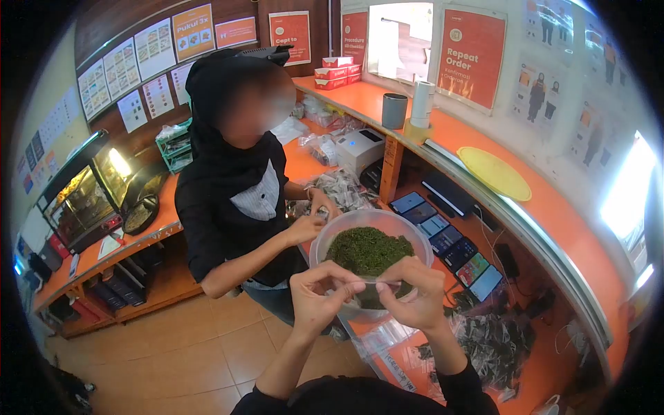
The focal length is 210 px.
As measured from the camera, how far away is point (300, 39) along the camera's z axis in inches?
47.73

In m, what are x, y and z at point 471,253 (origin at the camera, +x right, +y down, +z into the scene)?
(0.501, 0.142, 0.664)

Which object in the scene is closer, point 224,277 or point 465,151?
point 224,277

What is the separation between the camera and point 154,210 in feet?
3.03

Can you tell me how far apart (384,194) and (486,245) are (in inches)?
18.81

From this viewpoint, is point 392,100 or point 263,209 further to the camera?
point 392,100

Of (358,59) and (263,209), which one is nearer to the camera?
(263,209)

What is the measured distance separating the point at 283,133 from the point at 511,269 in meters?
1.44

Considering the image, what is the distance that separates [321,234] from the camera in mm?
476

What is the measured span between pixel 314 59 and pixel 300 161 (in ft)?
3.36

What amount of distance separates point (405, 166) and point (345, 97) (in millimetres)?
649

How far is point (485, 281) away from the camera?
57.9cm

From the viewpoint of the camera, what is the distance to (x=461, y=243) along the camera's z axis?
0.70m

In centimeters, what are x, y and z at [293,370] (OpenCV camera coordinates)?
(-6.9, 25.6, 27.7)

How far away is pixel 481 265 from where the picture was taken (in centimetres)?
62.6

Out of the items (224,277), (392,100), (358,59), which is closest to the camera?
(224,277)

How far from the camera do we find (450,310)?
1.722 feet

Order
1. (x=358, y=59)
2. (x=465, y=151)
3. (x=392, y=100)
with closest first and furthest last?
(x=465, y=151) < (x=392, y=100) < (x=358, y=59)

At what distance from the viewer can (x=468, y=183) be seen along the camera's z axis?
0.48 meters

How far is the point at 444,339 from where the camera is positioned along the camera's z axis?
9.70 inches

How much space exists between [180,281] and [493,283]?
6.663ft

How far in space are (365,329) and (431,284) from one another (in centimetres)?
38.3

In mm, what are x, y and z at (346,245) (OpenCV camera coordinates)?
(27, 79, 538)
